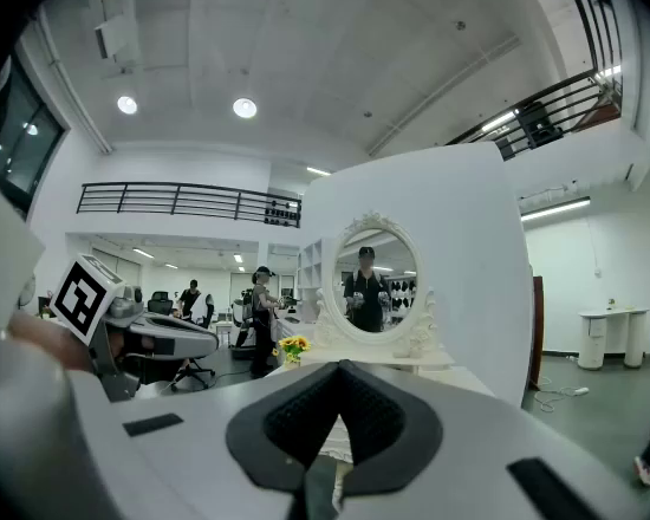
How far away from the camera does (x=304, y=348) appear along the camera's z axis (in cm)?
88.3

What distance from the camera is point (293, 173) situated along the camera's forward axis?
504.3 cm

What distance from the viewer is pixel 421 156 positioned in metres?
1.22

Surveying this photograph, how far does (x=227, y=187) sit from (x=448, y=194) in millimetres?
4479

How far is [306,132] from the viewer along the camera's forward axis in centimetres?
450.8

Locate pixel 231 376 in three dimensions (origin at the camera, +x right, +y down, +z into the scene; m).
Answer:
(-1.386, 1.646, 2.128)

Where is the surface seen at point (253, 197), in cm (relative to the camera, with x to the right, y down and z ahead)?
(-172.3, -150.4, 411.0)

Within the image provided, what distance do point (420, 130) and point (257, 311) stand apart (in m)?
5.90

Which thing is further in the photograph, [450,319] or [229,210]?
[229,210]

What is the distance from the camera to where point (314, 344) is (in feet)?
3.02

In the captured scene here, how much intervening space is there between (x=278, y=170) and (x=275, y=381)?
562.5cm

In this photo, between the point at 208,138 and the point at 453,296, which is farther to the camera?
the point at 208,138

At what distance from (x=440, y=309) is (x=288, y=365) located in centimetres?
92.6

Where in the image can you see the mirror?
(370, 285)

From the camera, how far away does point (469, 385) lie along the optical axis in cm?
50.2

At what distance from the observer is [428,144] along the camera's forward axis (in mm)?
4345

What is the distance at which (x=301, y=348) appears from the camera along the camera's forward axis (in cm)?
87.8

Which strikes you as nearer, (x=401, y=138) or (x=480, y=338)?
(x=480, y=338)
